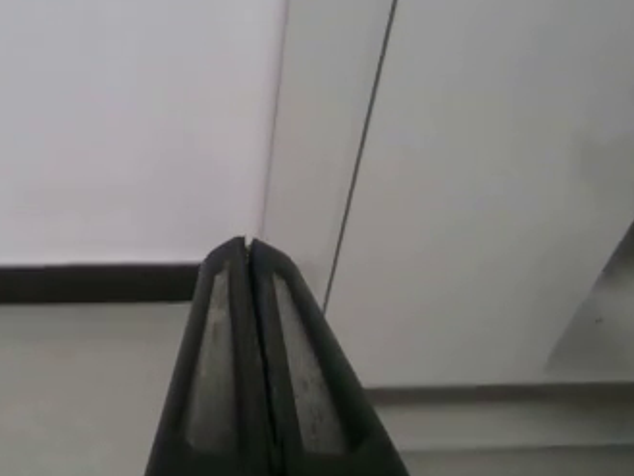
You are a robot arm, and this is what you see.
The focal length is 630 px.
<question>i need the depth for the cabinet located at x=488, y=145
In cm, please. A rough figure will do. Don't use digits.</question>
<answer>thirty-seven centimetres</answer>
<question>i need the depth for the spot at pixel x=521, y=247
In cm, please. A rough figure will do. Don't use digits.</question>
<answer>forty-three centimetres</answer>
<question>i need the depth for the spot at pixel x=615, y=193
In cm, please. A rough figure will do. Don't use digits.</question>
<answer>forty-two centimetres</answer>
